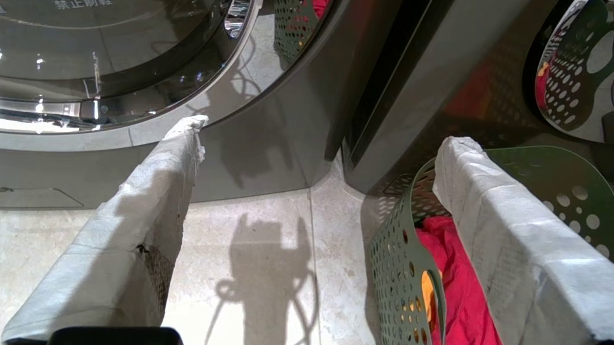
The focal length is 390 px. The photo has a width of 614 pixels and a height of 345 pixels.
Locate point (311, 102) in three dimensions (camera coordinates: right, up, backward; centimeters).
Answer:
(0.4, 8.5, -47.3)

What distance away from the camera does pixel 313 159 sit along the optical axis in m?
0.637

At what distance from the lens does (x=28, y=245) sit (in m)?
0.699

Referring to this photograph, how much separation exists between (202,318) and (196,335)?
0.030 meters

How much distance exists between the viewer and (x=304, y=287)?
72.3cm

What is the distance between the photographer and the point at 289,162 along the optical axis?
63.1cm

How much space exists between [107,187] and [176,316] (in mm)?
262

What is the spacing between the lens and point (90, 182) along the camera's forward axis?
1.850 ft

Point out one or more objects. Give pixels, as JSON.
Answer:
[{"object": "yellow-orange garment", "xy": [427, 300]}]

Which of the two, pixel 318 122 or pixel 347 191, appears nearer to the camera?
pixel 318 122

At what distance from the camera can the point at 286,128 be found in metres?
0.521

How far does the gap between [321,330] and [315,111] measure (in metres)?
0.413

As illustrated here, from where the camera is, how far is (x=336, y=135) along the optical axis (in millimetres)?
575

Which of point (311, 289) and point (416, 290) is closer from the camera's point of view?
point (416, 290)

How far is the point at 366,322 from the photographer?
2.333ft

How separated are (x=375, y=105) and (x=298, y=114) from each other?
10.5 centimetres

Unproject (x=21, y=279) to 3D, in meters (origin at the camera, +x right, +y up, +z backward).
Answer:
(-0.519, -0.194, -0.678)

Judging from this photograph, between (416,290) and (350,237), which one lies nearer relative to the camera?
(416,290)
